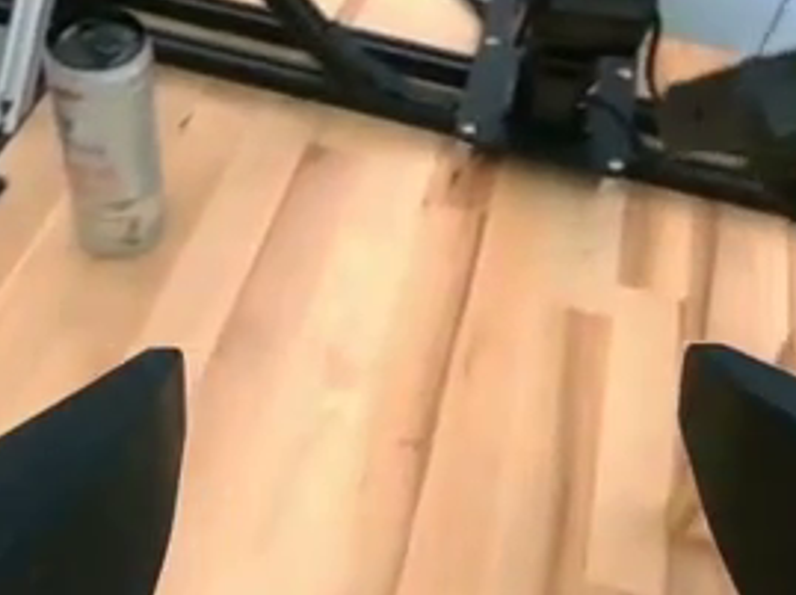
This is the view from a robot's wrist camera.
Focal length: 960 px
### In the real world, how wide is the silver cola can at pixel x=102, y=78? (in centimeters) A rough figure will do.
It measures about 5 cm.

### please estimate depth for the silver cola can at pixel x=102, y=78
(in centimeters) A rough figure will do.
Maybe 50 cm.

